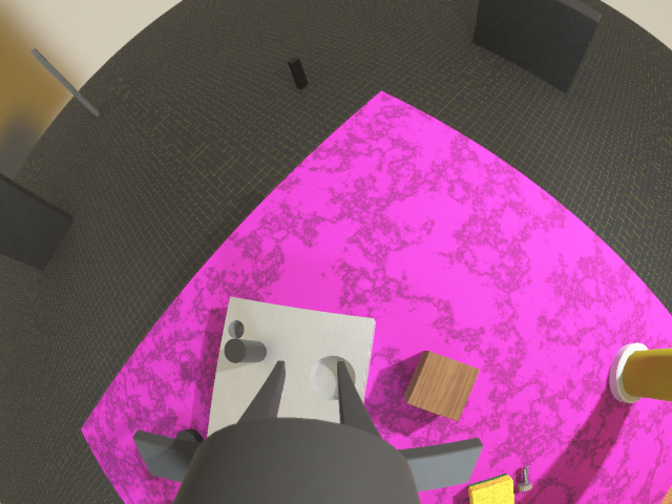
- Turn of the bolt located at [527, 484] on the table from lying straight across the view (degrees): 86
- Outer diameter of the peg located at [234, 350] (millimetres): 26
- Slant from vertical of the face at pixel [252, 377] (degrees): 90
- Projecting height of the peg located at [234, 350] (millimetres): 56
